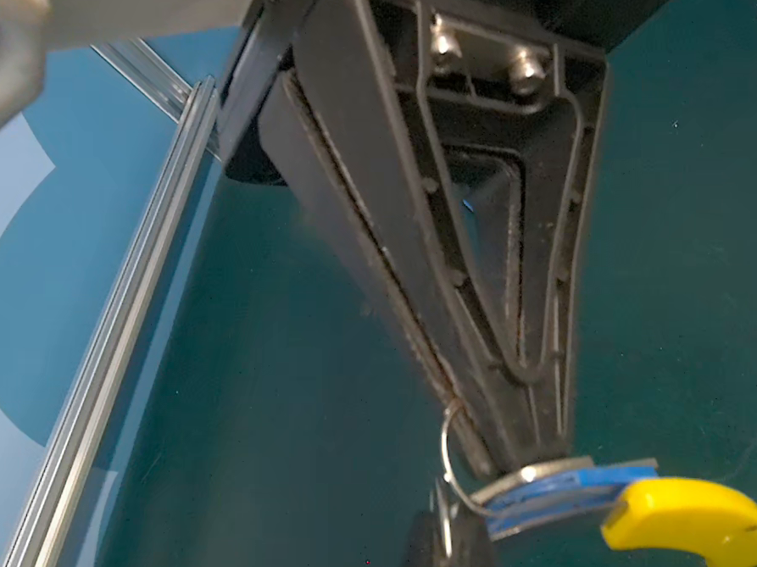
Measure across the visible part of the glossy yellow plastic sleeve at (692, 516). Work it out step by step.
Actual size ≈ 1.5 cm
Endpoints: (683, 550), (703, 480)
Apparent size = sqrt((703 - 683)^2 + (550 - 480)^2) = 73 px
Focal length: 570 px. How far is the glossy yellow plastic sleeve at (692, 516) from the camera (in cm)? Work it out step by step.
Distance from the camera = focal length * actual size / apparent size = 570 * 1.5 / 73 = 11.7 cm
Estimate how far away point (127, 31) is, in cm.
10.4
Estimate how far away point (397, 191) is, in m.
0.093
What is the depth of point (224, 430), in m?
0.520
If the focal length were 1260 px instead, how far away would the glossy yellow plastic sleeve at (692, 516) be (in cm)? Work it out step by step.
Distance from the camera = focal length * actual size / apparent size = 1260 * 1.5 / 73 = 25.9 cm
